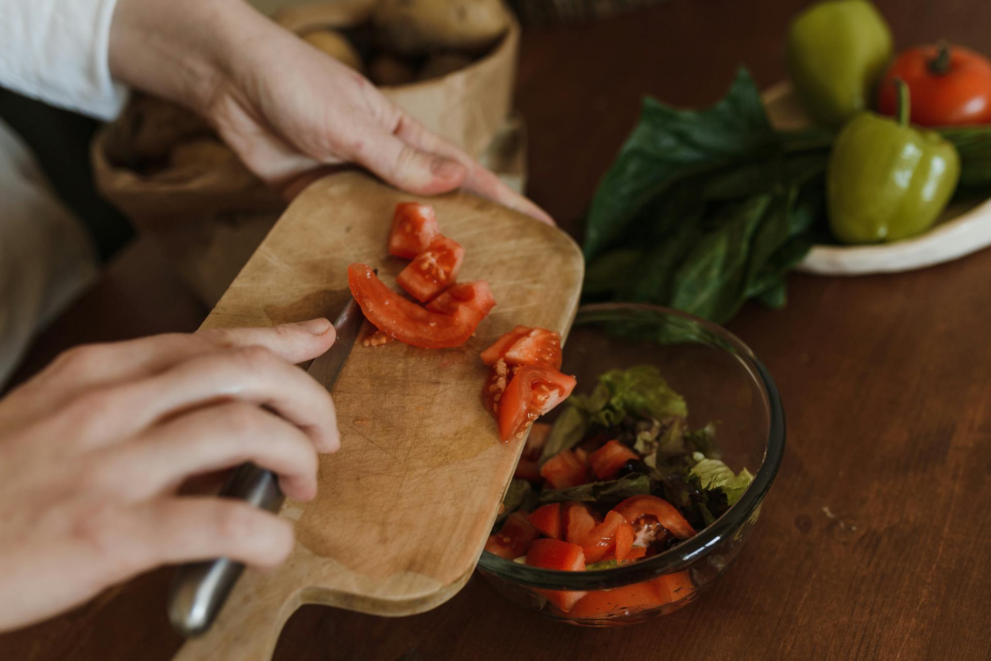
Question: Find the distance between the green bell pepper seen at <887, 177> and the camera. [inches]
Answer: 25.7

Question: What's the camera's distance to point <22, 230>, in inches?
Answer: 36.4

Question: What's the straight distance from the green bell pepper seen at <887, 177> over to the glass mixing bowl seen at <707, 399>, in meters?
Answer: 0.196

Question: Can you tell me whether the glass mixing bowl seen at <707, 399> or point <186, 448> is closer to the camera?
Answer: point <186, 448>

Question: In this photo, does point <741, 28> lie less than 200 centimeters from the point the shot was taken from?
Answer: Yes

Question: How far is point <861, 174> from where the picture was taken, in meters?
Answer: 0.662

